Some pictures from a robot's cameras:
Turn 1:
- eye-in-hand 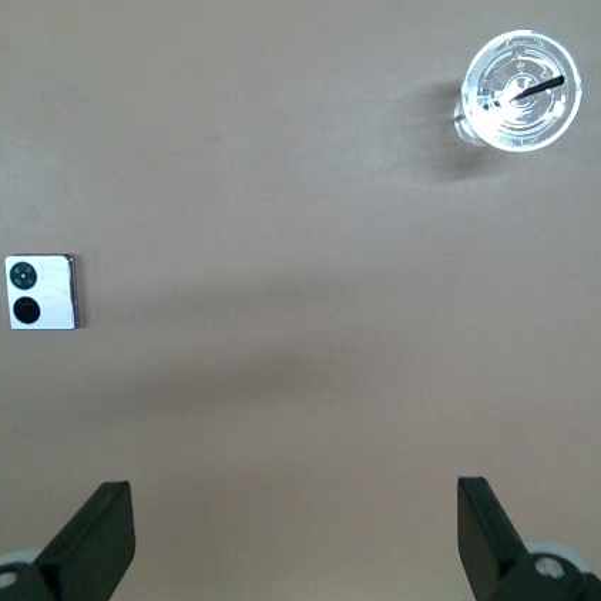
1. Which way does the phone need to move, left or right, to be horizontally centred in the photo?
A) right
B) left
A
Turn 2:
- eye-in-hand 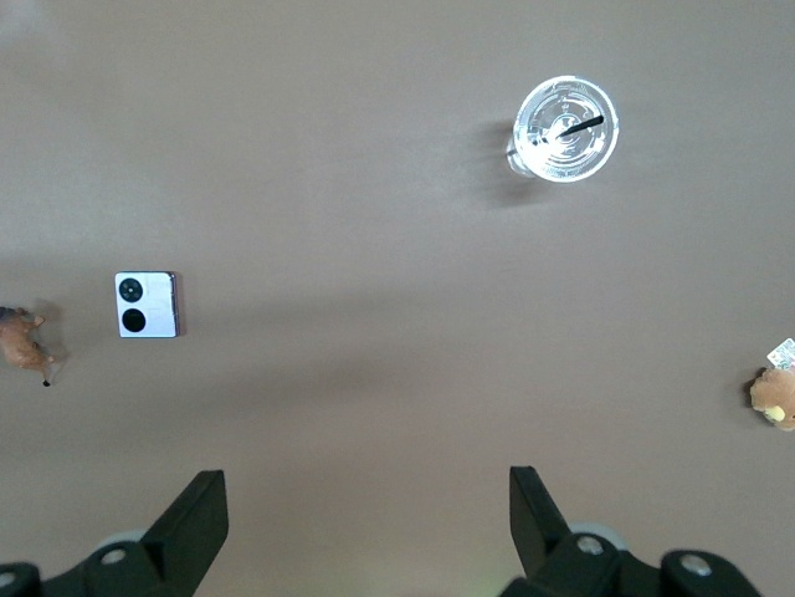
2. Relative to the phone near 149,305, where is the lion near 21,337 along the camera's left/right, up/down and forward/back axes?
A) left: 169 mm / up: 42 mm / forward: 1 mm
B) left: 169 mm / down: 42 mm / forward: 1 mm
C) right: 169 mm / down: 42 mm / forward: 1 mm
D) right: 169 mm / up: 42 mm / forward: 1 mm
B
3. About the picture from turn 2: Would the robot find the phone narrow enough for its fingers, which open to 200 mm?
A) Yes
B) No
A
